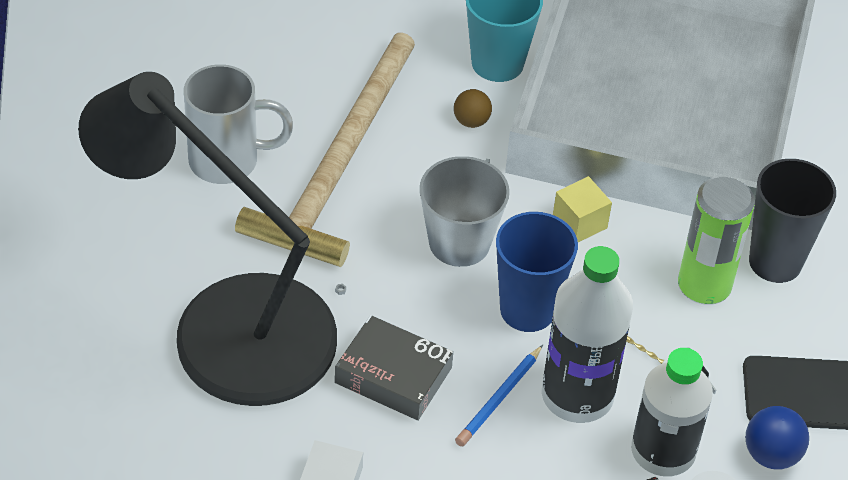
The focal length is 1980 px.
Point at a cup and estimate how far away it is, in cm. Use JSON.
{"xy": [462, 201], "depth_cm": 194.4}
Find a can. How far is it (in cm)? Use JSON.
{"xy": [715, 240], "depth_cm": 183.1}
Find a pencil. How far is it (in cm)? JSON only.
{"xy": [497, 398], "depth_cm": 181.6}
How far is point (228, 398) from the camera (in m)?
1.802
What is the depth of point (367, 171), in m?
1.999
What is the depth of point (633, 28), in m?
2.144
